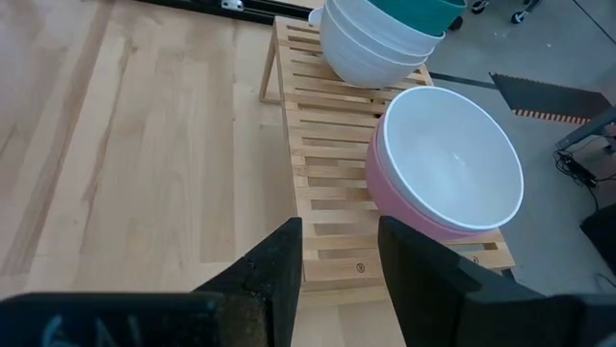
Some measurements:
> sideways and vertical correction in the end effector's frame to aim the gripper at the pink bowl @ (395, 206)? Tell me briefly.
Shift 0.065 metres right and 0.067 metres down.
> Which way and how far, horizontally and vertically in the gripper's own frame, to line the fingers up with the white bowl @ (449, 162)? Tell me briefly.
Go 0.141 metres right and 0.049 metres down.
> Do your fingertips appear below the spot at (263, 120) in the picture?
Yes.
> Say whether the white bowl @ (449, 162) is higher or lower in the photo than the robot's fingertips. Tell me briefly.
The white bowl @ (449, 162) is higher in the photo.
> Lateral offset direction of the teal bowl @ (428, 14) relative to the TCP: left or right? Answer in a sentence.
Aligning the TCP with the teal bowl @ (428, 14) requires a shift to the right.
